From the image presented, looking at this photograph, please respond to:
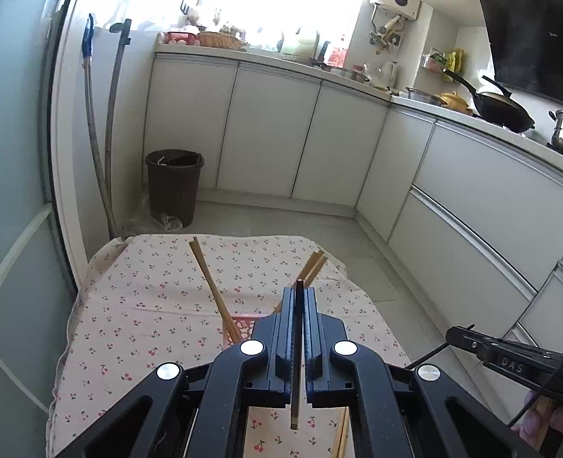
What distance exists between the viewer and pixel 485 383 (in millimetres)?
571

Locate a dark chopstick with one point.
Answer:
(296,381)

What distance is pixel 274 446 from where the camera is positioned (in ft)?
0.889

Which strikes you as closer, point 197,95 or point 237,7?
point 197,95

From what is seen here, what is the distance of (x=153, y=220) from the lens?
3.355ft

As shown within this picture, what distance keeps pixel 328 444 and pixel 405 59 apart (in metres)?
2.050

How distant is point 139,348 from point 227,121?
1.057 m

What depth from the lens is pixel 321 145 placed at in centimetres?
130.5

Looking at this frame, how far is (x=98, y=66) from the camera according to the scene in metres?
0.491

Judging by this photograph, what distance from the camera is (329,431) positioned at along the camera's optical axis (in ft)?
0.985

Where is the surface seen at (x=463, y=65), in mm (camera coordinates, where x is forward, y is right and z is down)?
(1197, 1169, -1087)

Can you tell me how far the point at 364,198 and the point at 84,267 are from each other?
1371 millimetres

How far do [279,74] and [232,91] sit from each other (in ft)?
0.750

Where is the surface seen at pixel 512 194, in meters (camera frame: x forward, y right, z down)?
(0.580, 0.695, -0.109)

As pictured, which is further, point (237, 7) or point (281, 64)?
point (237, 7)

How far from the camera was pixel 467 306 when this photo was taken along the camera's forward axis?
28.24 inches

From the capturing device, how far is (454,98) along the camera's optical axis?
1.148 meters
